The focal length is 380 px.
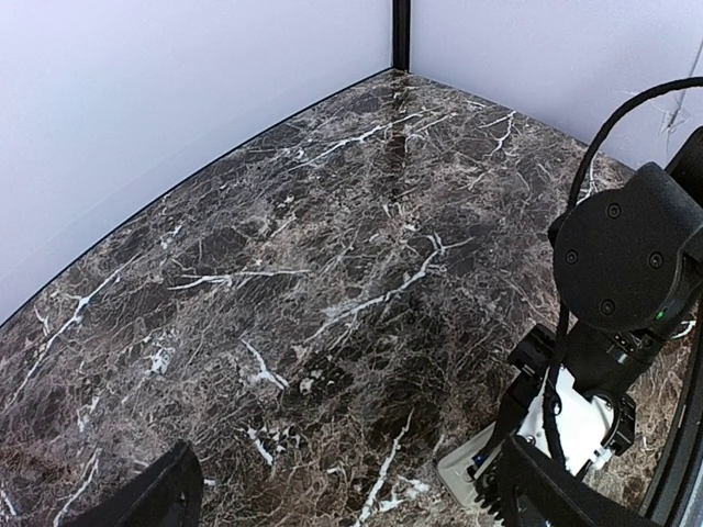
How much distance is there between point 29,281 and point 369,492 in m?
0.539

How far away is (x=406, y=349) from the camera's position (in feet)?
1.141

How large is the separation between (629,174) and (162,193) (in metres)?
0.782

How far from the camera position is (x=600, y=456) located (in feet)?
0.518

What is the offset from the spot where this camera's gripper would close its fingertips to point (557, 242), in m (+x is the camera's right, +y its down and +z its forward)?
(0.090, -0.064, 0.052)

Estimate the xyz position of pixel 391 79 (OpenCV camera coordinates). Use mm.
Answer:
(103, -388, 722)

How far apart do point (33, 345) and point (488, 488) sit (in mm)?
521

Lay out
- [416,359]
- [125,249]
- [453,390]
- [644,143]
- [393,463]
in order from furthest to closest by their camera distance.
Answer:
1. [644,143]
2. [125,249]
3. [416,359]
4. [453,390]
5. [393,463]

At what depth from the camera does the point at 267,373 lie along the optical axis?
34.2 cm

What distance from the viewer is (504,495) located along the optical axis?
0.276ft

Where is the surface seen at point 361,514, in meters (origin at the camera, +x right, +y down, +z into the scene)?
(0.016, 0.200, 0.257)

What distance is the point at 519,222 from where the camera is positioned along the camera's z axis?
1.448ft

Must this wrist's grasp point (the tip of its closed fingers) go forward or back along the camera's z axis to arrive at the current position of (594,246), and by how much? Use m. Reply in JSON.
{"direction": "forward", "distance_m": 0.037}

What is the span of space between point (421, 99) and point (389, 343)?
501 mm

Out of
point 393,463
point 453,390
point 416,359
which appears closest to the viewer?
point 393,463

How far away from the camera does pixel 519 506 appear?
7.7 cm

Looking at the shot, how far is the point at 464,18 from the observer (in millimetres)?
645

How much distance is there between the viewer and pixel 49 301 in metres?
0.413

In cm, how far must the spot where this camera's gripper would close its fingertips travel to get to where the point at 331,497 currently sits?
22.1

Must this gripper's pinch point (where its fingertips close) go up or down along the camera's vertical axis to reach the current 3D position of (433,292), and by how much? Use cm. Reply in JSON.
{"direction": "up", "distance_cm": 2.5}

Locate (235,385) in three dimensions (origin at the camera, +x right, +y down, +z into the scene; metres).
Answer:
(-0.101, 0.114, 0.335)

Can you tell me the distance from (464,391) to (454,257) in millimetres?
157

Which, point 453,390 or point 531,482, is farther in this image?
point 453,390

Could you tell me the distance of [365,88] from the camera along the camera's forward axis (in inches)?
27.45

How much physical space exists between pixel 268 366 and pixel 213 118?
0.417 meters

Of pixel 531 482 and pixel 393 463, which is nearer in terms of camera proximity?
pixel 531 482

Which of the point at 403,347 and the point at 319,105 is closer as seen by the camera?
the point at 403,347
